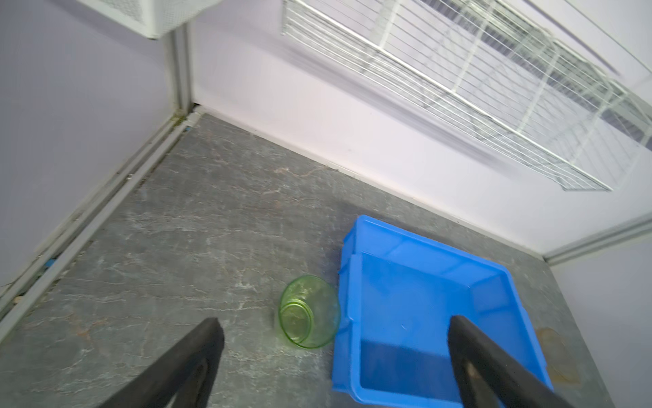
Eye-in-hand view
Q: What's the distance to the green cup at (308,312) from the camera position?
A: 0.377 m
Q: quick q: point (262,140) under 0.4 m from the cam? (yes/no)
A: no
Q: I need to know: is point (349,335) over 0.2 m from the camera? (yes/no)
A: yes
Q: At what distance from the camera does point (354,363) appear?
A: 0.274 m
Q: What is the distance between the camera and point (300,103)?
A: 0.514 m
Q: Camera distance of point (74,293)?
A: 0.286 m
